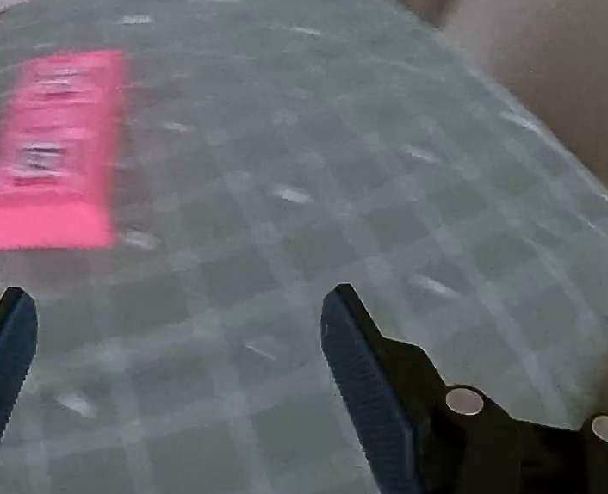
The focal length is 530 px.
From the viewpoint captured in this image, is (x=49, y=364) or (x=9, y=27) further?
(x=9, y=27)

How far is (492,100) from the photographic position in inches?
15.66

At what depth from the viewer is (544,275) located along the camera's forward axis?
11.59 inches

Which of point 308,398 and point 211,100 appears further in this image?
point 211,100

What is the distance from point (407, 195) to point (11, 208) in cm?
24.0

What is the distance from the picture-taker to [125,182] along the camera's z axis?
1.104ft

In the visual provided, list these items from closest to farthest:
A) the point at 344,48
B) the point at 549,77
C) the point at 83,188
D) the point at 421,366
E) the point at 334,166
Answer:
the point at 421,366 < the point at 83,188 < the point at 334,166 < the point at 344,48 < the point at 549,77

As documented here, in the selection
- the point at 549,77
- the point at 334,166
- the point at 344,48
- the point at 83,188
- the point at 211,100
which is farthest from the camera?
the point at 549,77

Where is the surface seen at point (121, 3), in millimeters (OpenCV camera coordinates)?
(-190, -261, 506)

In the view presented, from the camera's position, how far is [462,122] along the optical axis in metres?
0.379

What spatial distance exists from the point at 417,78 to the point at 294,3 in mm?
173

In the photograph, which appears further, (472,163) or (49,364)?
(472,163)

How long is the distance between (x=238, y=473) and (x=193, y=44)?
36.9cm

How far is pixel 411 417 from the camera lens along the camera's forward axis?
0.266 feet

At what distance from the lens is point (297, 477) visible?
226 mm

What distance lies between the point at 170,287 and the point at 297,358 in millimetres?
81

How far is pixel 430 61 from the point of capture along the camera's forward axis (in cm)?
43.2

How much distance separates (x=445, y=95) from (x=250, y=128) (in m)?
0.158

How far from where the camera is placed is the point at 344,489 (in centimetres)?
22.3

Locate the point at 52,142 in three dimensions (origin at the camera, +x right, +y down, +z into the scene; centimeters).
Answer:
(-15.7, -6.4, 30.4)

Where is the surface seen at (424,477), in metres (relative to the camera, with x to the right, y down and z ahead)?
(0.019, 0.034, 0.073)

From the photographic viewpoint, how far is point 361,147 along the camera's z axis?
1.185 feet

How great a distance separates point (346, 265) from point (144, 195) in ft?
0.447
